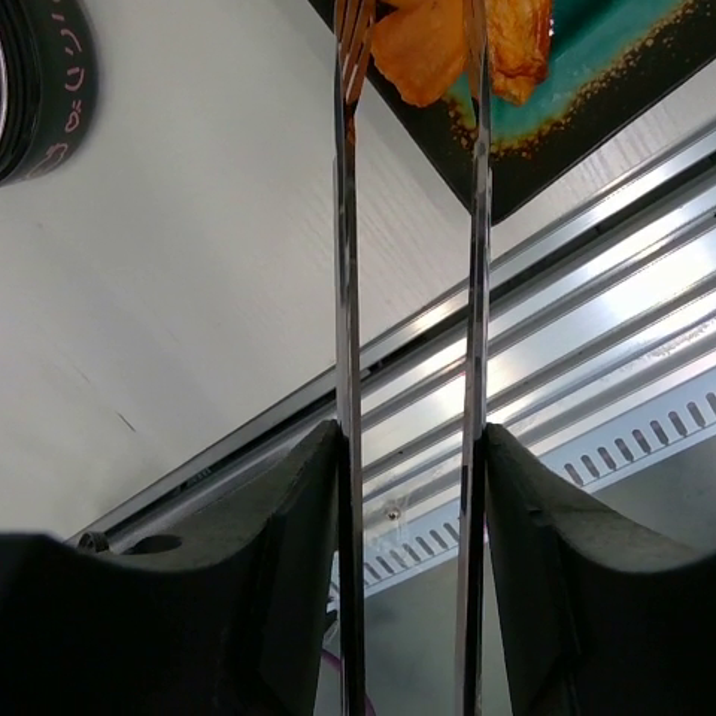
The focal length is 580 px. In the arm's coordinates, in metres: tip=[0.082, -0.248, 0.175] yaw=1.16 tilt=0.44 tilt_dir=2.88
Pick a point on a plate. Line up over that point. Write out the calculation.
Plate: at (621, 52)
Going straight down, the gripper lands at: (441, 268)
Error right in the image: about 0.072 m
Error up in the image: about 0.099 m
Image right, in the arm's axes = (cos(yaw), sin(yaw)) = (cos(1.16), sin(1.16)) = (0.399, 0.917)
Image up, in the arm's axes = (-sin(yaw), cos(yaw)) = (-0.917, 0.399)
Move = error right * image right + error up * image up = 0.072 * (0.399, 0.917) + 0.099 * (-0.917, 0.399) = (-0.062, 0.106) m
Target = tip + move = (0.082, -0.248) + (-0.062, 0.106) = (0.020, -0.142) m
Distance to move = sqrt((-0.062)^2 + 0.106^2) = 0.123 m
Lined up before moving (within 0.02 m)? 0.123 >= 0.02, so no
